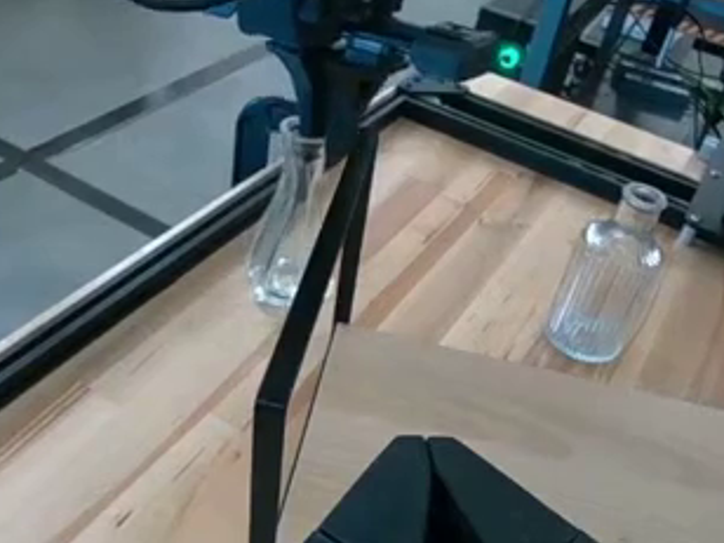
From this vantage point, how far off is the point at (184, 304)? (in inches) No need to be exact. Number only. 21
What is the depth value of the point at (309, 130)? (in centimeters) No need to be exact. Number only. 48
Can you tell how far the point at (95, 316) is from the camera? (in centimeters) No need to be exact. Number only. 50
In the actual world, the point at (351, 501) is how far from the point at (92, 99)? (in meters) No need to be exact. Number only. 2.69
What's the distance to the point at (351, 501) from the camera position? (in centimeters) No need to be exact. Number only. 8
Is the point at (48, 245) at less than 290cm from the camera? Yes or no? yes
